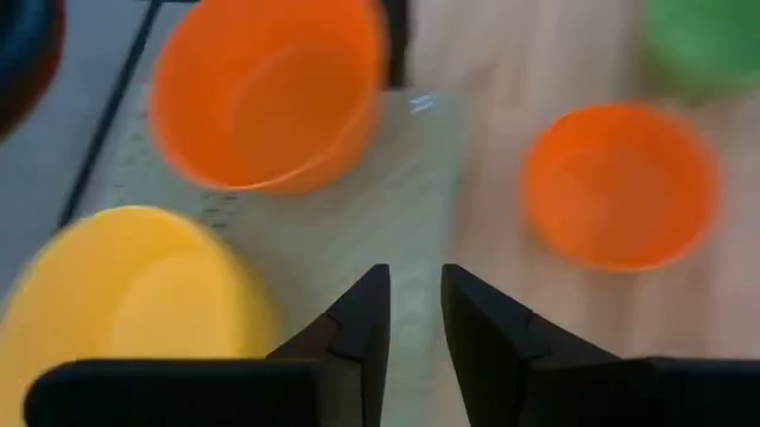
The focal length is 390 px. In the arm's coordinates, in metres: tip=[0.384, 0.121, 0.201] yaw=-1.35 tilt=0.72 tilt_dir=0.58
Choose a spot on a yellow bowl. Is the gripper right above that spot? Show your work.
Yellow bowl: pixel (132, 291)
Spot straight below the gripper: (476, 321)
Error right in the picture ≈ -0.193 m
Error up in the picture ≈ 0.014 m
Picture right, in the arm's axes = (cos(yaw), sin(yaw)) = (cos(-1.35), sin(-1.35)) = (0.219, -0.976)
Picture up, in the arm's axes = (-sin(yaw), cos(yaw)) = (0.976, 0.219)
Move = error right × picture right + error up × picture up = -0.193 × (0.219, -0.976) + 0.014 × (0.976, 0.219) = (-0.029, 0.191) m
New position = tip + move = (0.384, 0.121) + (-0.029, 0.191) = (0.355, 0.312) m
Length of the move = √((-0.029)² + 0.191²) = 0.193 m
Lined up (within 0.02 m)? 0.193 ≥ 0.02, so no
